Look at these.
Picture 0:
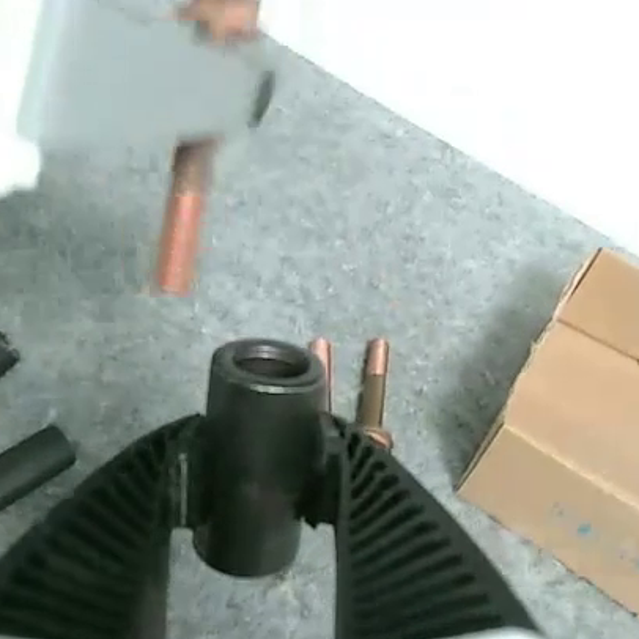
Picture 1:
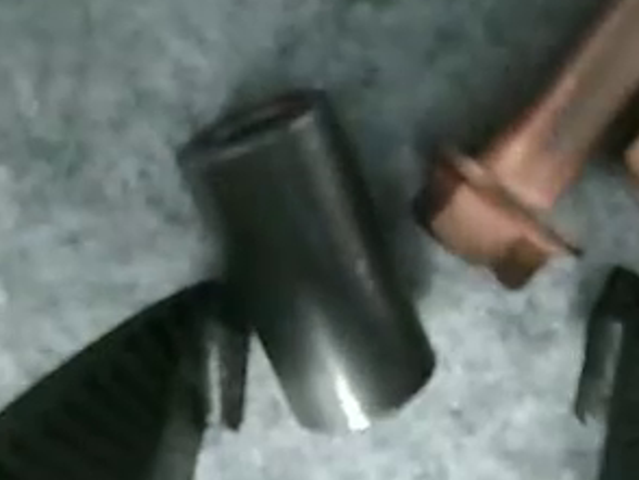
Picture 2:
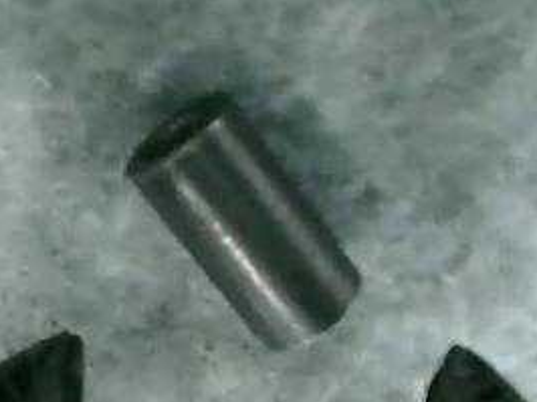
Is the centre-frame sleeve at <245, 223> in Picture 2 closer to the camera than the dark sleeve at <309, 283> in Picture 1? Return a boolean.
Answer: False
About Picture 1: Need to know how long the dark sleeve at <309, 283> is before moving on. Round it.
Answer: 4 centimeters.
